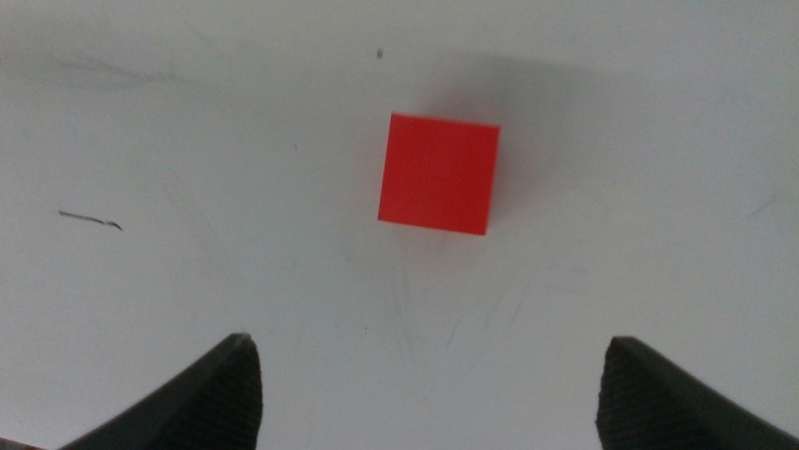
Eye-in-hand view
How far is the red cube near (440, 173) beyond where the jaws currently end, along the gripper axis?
14 cm
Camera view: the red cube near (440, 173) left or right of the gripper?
right
